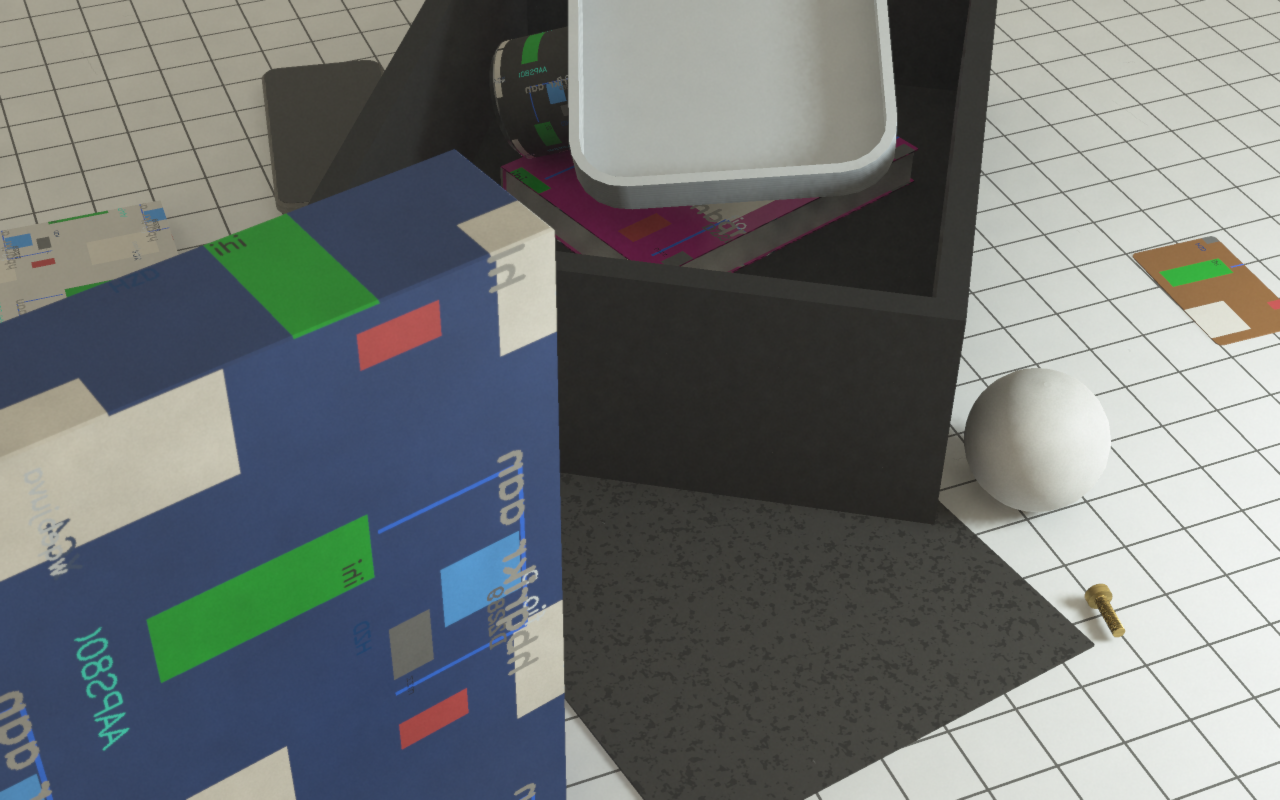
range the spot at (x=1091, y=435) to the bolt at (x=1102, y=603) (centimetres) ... 7.6
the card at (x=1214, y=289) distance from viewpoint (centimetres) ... 102.0
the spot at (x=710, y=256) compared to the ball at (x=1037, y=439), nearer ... ball at (x=1037, y=439)
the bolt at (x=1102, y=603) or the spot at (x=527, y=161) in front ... bolt at (x=1102, y=603)
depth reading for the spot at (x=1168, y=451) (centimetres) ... 92.0
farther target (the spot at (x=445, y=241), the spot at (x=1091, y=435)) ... spot at (x=1091, y=435)
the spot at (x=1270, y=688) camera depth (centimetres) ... 80.5
